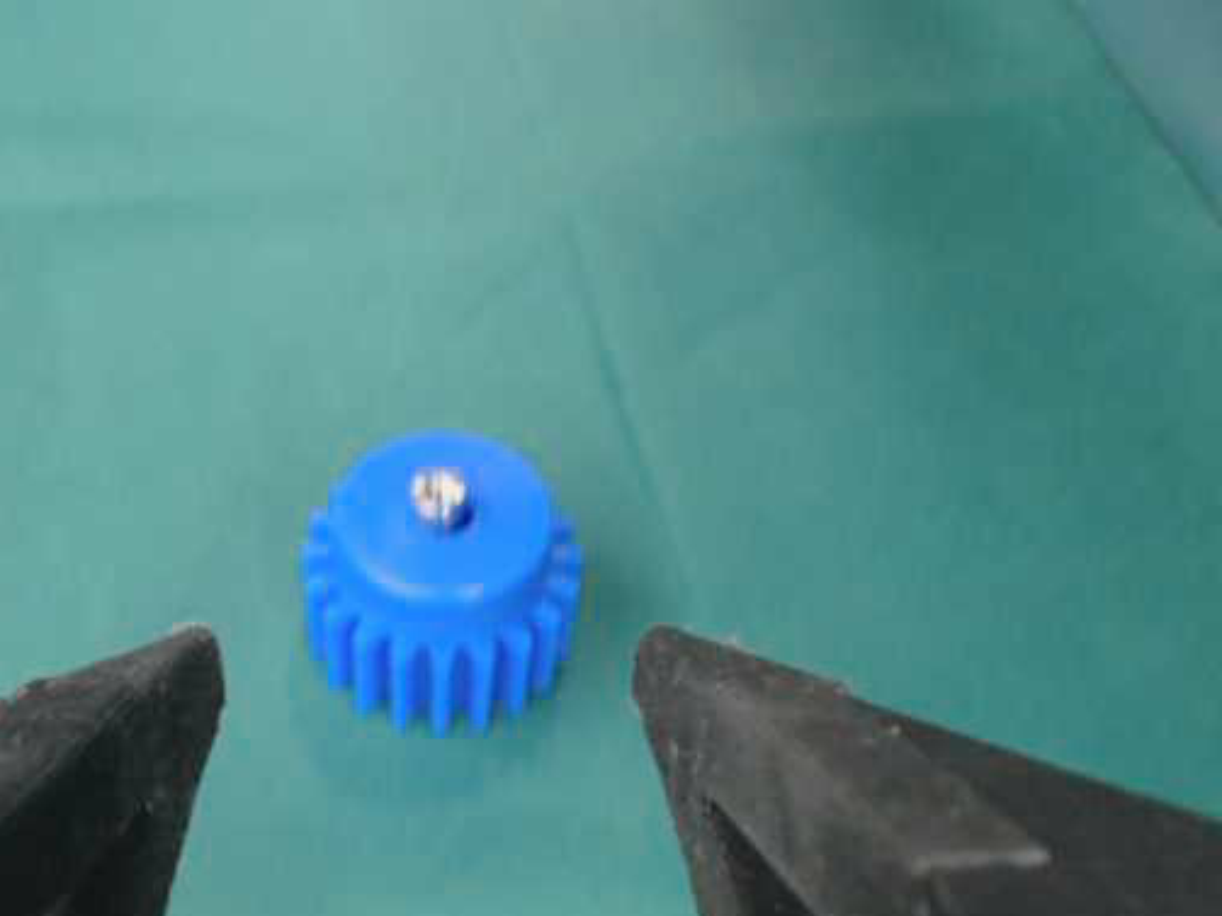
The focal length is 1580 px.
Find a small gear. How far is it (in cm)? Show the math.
Position in the image: (440, 552)
Edge pixels: (414, 716), (466, 436)
Size in pixels = √((466 - 414)² + (716 - 436)²) = 285 px
True size ≈ 6.6 cm
Depth = focal length · true size / size in pixels = 1580 · 6.6 / 285 = 36.6 cm
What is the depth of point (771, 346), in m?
0.448
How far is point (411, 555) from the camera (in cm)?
34.6
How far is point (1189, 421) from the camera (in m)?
0.436
